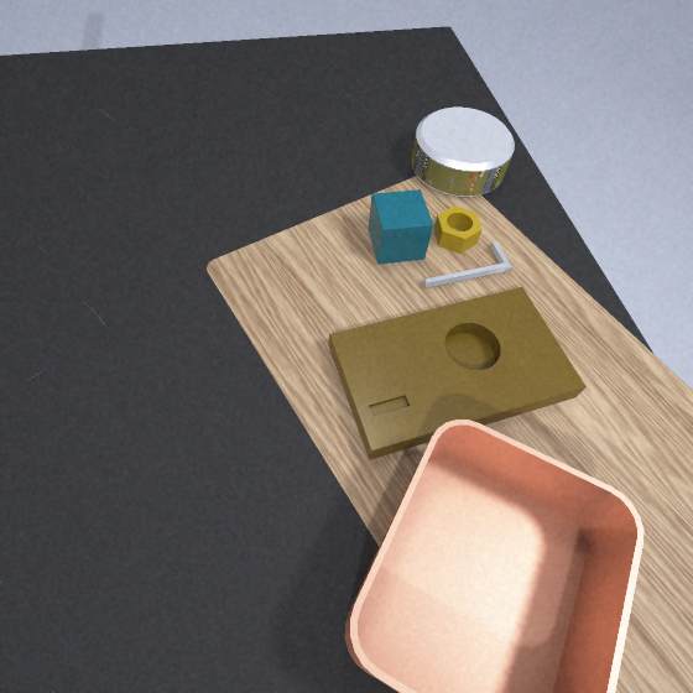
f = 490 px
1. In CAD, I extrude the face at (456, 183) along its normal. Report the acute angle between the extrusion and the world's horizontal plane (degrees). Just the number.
0
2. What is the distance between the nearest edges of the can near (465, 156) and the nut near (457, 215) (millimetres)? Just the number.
27
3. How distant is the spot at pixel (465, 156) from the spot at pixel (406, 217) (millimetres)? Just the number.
93
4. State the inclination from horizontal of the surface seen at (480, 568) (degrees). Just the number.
0
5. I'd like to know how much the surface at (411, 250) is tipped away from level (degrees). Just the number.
90
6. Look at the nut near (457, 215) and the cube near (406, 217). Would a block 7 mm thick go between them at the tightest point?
Yes.
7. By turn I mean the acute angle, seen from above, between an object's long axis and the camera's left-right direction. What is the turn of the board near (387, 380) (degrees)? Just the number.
18
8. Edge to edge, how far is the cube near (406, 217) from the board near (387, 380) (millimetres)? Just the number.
55
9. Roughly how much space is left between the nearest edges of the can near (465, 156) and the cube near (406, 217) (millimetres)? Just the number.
45
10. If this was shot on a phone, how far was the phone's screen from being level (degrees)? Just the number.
32
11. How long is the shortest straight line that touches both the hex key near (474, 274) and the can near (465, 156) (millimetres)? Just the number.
56
